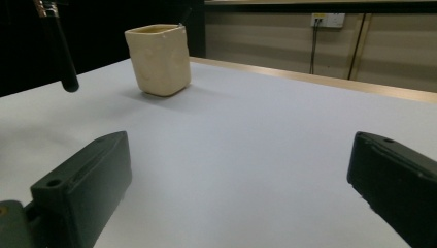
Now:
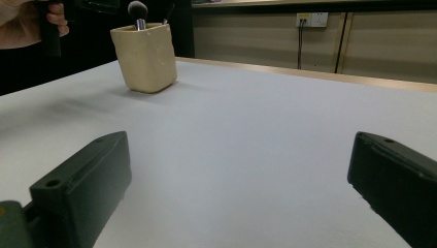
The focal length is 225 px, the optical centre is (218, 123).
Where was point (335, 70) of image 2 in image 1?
[349, 73]
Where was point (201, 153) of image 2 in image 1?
[217, 168]
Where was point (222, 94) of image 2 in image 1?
[237, 101]
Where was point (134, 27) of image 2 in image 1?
[149, 28]
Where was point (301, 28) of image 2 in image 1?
[316, 28]
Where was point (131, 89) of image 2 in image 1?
[144, 91]
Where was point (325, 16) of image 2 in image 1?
[341, 16]
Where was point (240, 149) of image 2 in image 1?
[258, 165]
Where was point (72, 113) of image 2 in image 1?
[85, 115]
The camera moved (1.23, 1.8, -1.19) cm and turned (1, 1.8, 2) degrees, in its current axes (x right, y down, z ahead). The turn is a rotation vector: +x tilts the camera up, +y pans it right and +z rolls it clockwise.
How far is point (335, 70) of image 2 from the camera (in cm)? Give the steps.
Same point in image 1: (349, 73)
Lens distortion: small
With the camera's turn undone = (349, 73) rotated by (-1, -1.8, -2) degrees = (338, 74)
Disparity in y = 74 - 70 = 4 px, too small to triangulate
Depth ≈ 139.6 cm
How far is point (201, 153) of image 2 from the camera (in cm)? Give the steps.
Same point in image 1: (217, 168)
Lens distortion: small
With the camera's turn undone = (217, 168) rotated by (-1, -1.8, -2) degrees = (212, 172)
Disparity in y = 172 - 153 = 19 px
Pixels from centre = 172 - 123 = 49 px
Depth = (focal length × move down - pixels from centre × move ahead) / disparity = (225 × 1.8 - 49 × (-1.19)) / 19 = (405 - (-58.31)) / 19 = 463.31 / 19 = 24.4 cm
